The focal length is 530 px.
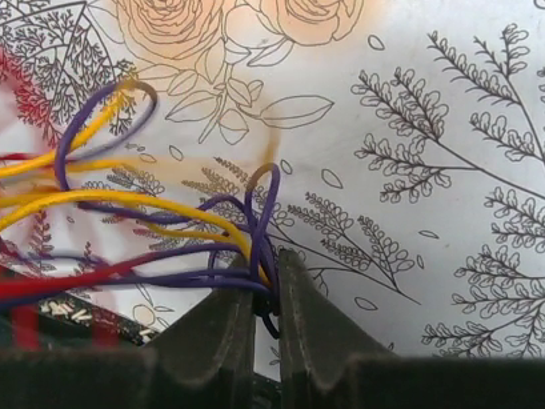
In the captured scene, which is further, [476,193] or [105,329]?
[105,329]

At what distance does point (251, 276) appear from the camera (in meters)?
0.12

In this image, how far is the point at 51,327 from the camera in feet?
0.66

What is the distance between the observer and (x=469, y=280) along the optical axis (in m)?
0.14

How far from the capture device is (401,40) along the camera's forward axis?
127mm

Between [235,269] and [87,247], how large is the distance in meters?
0.07

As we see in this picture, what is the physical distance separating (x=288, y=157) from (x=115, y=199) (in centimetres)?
5.9

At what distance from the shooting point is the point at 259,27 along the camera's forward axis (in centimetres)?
13.8

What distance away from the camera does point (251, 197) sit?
0.484 feet

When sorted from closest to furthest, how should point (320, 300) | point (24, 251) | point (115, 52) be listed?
point (320, 300), point (115, 52), point (24, 251)

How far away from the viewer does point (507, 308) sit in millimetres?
135

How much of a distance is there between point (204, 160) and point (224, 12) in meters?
0.04

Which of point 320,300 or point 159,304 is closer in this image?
point 320,300

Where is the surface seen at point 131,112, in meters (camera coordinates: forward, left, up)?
(0.158, 0.043, 0.028)

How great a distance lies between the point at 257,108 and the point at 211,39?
23 mm

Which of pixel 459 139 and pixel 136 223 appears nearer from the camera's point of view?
pixel 459 139

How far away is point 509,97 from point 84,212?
0.13 m

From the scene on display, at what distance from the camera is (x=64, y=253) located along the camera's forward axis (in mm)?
181

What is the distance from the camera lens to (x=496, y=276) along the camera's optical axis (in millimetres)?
134

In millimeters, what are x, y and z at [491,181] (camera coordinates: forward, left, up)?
(128, -54, 6)

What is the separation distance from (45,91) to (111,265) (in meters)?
0.06

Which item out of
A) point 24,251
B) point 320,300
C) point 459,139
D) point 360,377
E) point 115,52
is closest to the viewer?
point 360,377

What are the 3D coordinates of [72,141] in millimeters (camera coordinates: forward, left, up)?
(168, 64, 20)
